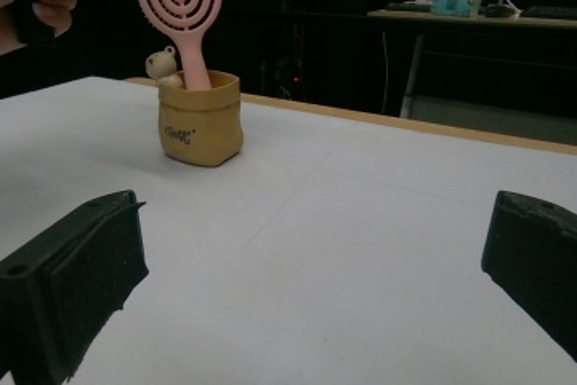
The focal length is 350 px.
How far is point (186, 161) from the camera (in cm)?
34.2
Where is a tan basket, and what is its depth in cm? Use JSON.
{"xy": [199, 122], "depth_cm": 31.6}
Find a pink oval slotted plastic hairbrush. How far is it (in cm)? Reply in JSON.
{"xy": [180, 18], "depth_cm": 29.9}
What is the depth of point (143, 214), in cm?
27.4
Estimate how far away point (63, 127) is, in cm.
42.7
